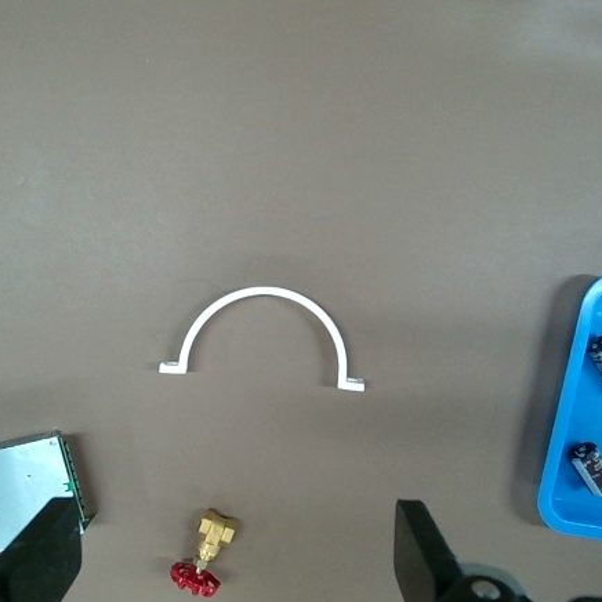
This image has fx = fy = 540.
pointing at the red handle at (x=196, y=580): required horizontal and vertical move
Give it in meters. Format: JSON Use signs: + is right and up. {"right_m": -0.063, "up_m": -0.216}
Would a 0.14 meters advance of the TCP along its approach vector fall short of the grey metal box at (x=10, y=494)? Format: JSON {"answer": true}
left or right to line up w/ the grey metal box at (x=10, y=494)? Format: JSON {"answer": "left"}
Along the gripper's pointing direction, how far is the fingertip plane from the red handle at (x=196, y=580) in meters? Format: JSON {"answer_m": 0.337}
